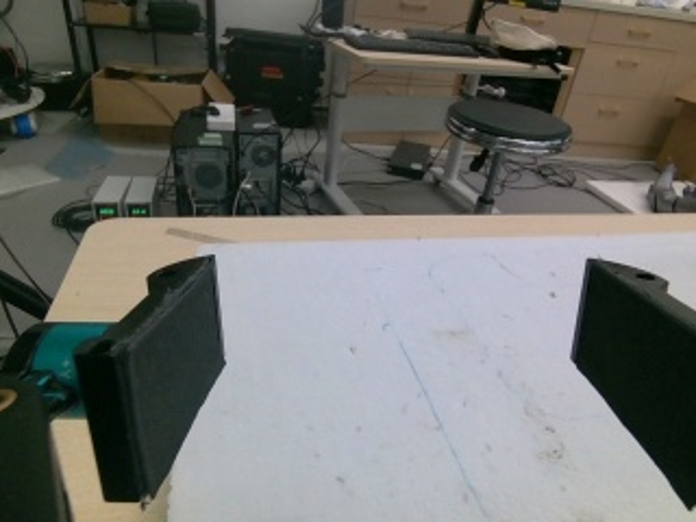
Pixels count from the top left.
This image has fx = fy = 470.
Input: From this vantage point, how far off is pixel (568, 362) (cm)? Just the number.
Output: 30.9
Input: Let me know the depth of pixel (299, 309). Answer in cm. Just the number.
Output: 33.0
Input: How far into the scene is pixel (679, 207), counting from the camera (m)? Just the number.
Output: 2.141
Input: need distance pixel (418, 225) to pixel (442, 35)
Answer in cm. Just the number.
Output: 155.9
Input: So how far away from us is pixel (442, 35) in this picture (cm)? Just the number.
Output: 178.7
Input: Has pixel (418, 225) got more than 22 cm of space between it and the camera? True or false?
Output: true
